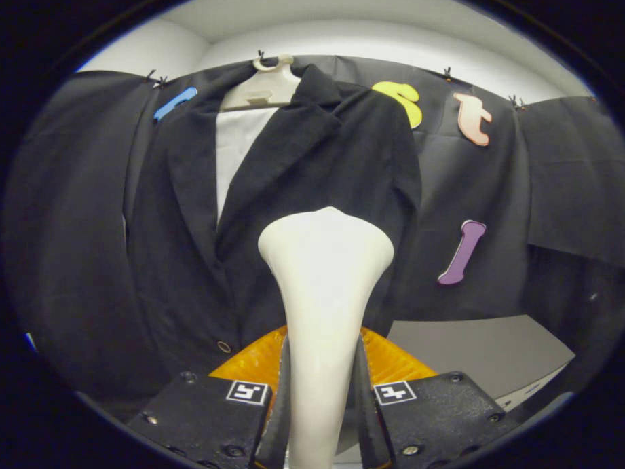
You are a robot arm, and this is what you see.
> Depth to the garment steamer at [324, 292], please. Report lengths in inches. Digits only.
4.8
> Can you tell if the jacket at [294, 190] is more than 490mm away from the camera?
No.
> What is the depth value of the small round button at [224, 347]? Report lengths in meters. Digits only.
0.214
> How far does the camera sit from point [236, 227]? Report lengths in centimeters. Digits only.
20.5
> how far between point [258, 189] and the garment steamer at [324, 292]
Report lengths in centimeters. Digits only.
12.9
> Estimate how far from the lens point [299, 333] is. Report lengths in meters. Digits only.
0.112
